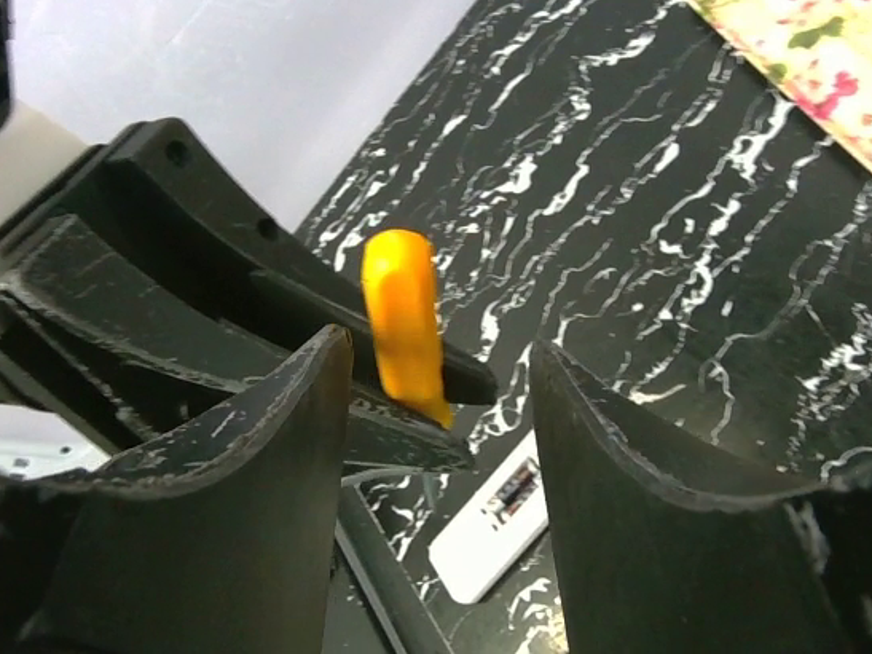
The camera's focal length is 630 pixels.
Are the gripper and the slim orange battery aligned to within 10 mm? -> No.
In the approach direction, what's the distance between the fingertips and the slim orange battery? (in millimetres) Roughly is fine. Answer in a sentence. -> The gripper's remaining advance to be level with the slim orange battery is 6 mm.
